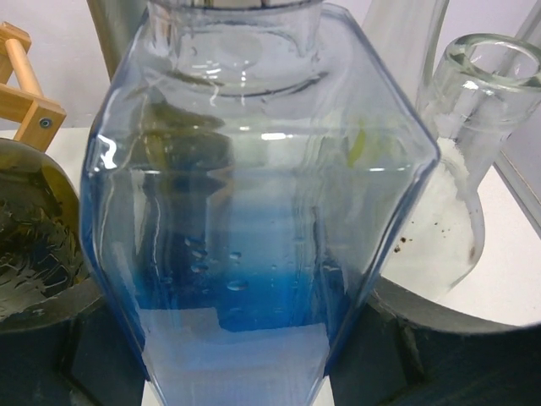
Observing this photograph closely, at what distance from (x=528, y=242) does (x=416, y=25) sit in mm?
313

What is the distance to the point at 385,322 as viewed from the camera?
0.08 metres

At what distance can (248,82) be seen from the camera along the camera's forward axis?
85 millimetres

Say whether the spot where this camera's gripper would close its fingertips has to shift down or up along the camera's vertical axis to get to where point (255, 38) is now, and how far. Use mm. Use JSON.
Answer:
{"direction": "up", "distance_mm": 57}

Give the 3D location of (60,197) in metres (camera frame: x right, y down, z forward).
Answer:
(-0.094, -0.002, 0.156)

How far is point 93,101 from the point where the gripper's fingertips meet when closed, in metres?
0.40

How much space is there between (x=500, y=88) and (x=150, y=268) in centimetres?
10.6

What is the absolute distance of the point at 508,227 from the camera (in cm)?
40.1

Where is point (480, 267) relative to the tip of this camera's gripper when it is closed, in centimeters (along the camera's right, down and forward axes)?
(21.5, 4.5, 21.8)

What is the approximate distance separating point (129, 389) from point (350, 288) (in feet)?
0.22

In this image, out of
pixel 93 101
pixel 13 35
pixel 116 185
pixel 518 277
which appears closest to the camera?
pixel 116 185

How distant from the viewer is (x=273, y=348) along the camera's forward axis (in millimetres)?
89

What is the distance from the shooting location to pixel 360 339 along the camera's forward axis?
3.57 inches

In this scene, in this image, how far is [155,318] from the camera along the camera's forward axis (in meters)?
0.08

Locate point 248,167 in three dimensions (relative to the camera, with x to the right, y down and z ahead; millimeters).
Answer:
(-4, -7, 69)

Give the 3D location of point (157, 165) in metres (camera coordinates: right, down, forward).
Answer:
(-0.021, -0.007, 0.066)

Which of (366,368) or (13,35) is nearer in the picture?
(366,368)

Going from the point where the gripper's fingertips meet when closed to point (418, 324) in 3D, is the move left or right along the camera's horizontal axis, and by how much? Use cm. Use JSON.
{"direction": "right", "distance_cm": 4.0}

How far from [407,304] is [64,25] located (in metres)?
0.44

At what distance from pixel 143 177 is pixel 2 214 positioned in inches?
4.23

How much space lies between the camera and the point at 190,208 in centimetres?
6.8

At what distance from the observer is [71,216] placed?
162mm

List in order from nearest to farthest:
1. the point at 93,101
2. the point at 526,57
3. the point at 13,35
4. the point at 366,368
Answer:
1. the point at 366,368
2. the point at 526,57
3. the point at 13,35
4. the point at 93,101

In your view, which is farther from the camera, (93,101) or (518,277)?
(93,101)

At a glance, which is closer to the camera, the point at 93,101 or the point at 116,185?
the point at 116,185

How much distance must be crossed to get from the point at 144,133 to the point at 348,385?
84 millimetres

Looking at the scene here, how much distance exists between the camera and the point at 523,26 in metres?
0.45
